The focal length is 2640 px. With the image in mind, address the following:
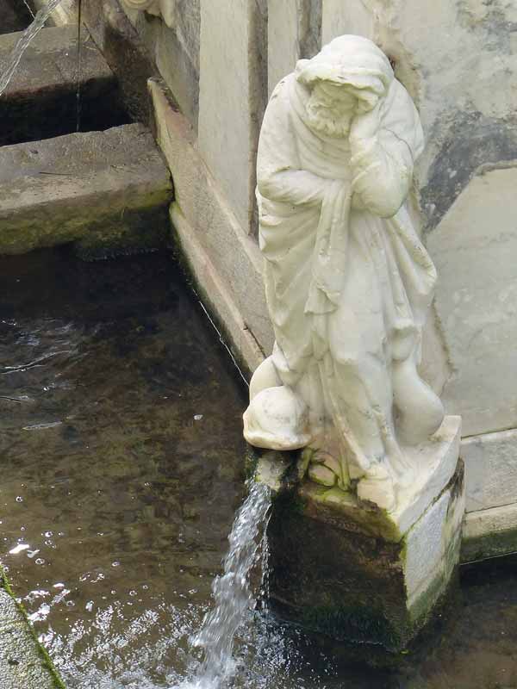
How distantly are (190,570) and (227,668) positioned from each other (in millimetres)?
788

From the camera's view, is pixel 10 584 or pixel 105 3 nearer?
pixel 10 584

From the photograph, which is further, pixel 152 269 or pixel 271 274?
pixel 152 269

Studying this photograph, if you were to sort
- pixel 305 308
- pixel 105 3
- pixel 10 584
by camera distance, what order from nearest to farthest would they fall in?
pixel 305 308 < pixel 10 584 < pixel 105 3

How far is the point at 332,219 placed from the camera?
6.97m

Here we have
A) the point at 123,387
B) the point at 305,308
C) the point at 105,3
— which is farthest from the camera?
the point at 105,3

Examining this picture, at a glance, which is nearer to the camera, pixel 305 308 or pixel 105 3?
pixel 305 308

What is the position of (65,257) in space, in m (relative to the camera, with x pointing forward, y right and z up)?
(12.22, -0.89, 0.40)

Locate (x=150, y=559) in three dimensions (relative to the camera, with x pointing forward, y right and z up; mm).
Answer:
(9095, -372, -740)

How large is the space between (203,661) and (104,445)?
194 centimetres

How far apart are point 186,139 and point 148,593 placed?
3263 mm

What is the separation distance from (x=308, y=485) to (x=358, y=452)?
1.13 ft

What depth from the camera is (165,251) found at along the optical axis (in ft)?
40.5

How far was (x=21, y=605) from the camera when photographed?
8.68 metres

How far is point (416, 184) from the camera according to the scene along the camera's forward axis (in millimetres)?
7519

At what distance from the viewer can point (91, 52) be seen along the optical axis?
13.6 m

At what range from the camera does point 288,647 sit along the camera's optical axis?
8433 mm

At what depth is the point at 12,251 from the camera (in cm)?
1193

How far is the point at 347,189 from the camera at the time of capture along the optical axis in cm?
692

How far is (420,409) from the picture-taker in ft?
25.2

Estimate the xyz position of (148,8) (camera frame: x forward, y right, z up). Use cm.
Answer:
(1185, -49, 151)

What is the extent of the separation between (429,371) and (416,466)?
50 centimetres

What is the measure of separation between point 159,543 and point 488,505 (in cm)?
117
